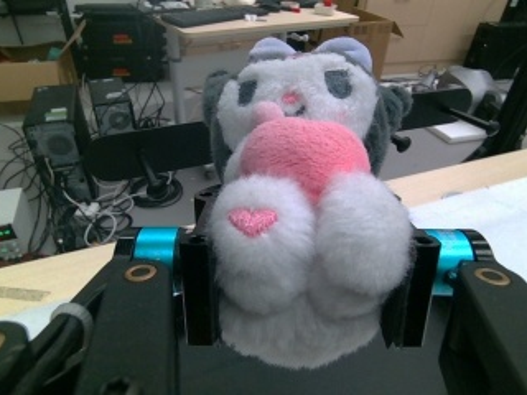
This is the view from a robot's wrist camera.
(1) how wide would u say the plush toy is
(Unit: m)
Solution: 0.04m
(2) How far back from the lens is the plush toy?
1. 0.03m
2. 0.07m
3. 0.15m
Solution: 2
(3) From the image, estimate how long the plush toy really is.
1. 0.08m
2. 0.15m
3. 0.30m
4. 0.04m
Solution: 1
